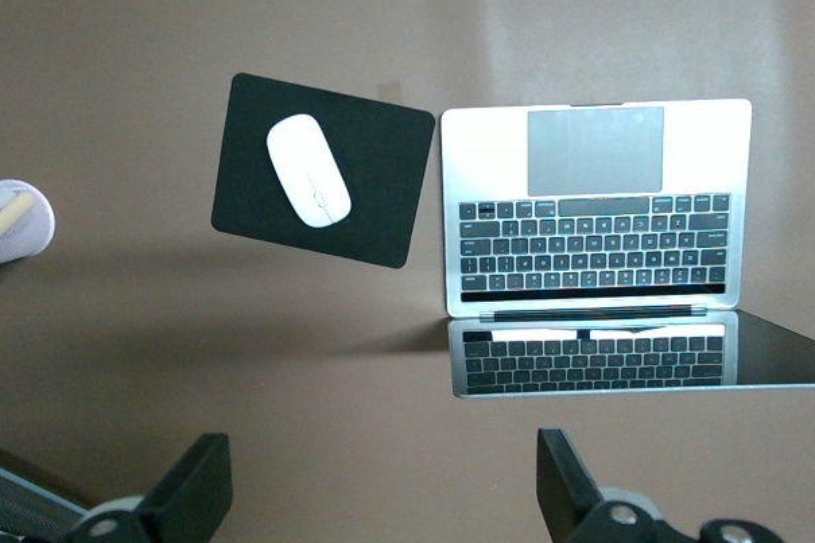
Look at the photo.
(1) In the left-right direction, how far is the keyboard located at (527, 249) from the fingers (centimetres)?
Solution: Should be 11.9 cm to the right.
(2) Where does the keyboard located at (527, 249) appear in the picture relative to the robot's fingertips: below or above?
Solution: In the picture, the keyboard located at (527, 249) is above the robot's fingertips.
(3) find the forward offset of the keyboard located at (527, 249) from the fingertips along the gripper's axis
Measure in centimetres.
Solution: The keyboard located at (527, 249): 37.0 cm.
